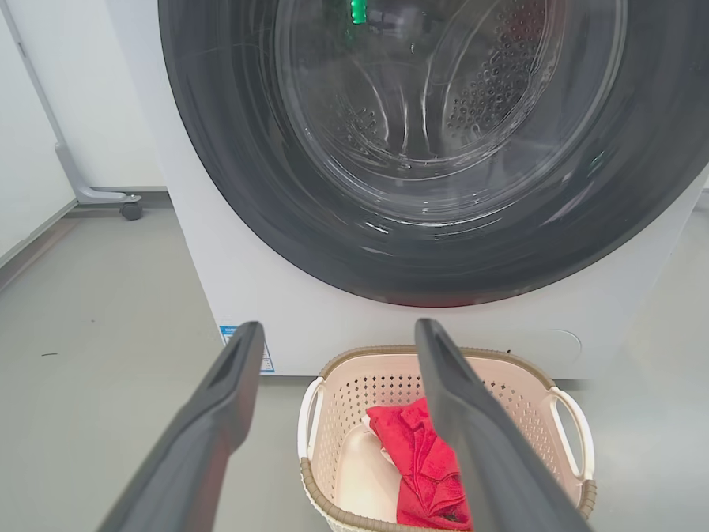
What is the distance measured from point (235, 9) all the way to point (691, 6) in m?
0.325

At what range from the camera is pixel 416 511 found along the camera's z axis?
35.3 centimetres

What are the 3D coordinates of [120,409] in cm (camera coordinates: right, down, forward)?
(-29.1, 17.9, 45.2)

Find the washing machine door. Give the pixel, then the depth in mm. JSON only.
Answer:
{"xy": [222, 145], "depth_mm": 343}

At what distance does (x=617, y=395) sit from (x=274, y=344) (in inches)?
20.17

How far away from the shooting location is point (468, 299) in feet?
1.351

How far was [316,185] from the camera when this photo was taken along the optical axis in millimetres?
371

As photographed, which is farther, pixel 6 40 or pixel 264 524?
pixel 6 40

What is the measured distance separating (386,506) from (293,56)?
0.445 metres

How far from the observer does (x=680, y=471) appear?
489 millimetres

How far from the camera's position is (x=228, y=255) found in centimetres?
44.3

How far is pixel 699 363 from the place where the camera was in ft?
2.124

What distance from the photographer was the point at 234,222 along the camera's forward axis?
1.355ft

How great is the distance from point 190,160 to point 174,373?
294 millimetres

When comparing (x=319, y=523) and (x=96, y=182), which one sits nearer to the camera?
(x=319, y=523)

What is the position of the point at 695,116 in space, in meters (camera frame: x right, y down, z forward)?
(0.258, -0.113, 0.299)

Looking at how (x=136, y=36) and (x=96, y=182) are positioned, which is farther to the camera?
(x=96, y=182)

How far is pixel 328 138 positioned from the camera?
37.0 centimetres
